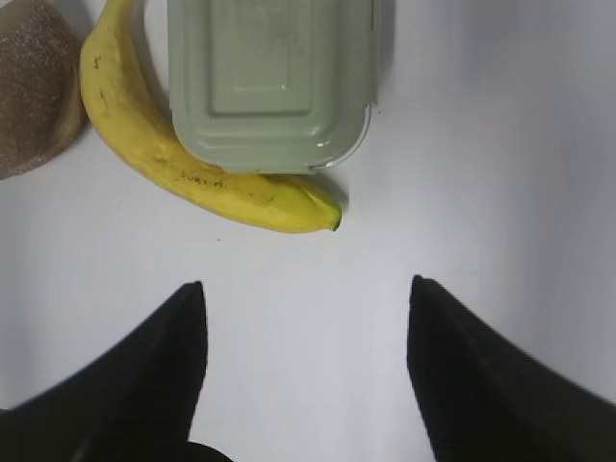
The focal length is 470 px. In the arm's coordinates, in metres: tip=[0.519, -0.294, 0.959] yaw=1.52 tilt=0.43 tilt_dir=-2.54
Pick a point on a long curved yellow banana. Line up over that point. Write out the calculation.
Long curved yellow banana: pixel (192, 168)
Where the gripper would land: (373, 231)
Error right in the image ≈ -0.098 m
Error up in the image ≈ 0.037 m
Image right, in the arm's axes = (cos(yaw), sin(yaw)) = (cos(1.52), sin(1.52)) = (0.051, 0.999)
Image up, in the arm's axes = (-sin(yaw), cos(yaw)) = (-0.999, 0.051)
Move = error right × image right + error up × image up = -0.098 × (0.051, 0.999) + 0.037 × (-0.999, 0.051) = (-0.042, -0.096) m
Target = tip + move = (0.519, -0.294) + (-0.042, -0.096) = (0.477, -0.390) m
Length of the move = √((-0.042)² + (-0.096)²) = 0.105 m
Lined up already (within 0.02 m)? 0.105 ≥ 0.02, so no
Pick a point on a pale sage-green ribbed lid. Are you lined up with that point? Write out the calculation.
Pale sage-green ribbed lid: pixel (269, 82)
Where the gripper would land: (373, 231)
Error right in the image ≈ -0.044 m
Error up in the image ≈ 0.079 m
Image right, in the arm's axes = (cos(yaw), sin(yaw)) = (cos(1.52), sin(1.52)) = (0.051, 0.999)
Image up, in the arm's axes = (-sin(yaw), cos(yaw)) = (-0.999, 0.051)
Move = error right × image right + error up × image up = -0.044 × (0.051, 0.999) + 0.079 × (-0.999, 0.051) = (-0.081, -0.040) m
Target = tip + move = (0.519, -0.294) + (-0.081, -0.040) = (0.438, -0.334) m
Length of the move = √((-0.081)² + (-0.040)²) = 0.090 m
Lined up (within 0.02 m)? 0.090 ≥ 0.02, so no
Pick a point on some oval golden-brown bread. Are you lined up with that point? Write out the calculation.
Oval golden-brown bread: pixel (29, 91)
Where the gripper would land: (373, 231)
Error right in the image ≈ -0.192 m
Error up in the image ≈ 0.081 m
Image right, in the arm's axes = (cos(yaw), sin(yaw)) = (cos(1.52), sin(1.52)) = (0.051, 0.999)
Image up, in the arm's axes = (-sin(yaw), cos(yaw)) = (-0.999, 0.051)
Move = error right × image right + error up × image up = -0.192 × (0.051, 0.999) + 0.081 × (-0.999, 0.051) = (-0.091, -0.188) m
Target = tip + move = (0.519, -0.294) + (-0.091, -0.188) = (0.428, -0.482) m
Length of the move = √((-0.091)² + (-0.188)²) = 0.209 m
Lined up (within 0.02 m)? 0.209 ≥ 0.02, so no
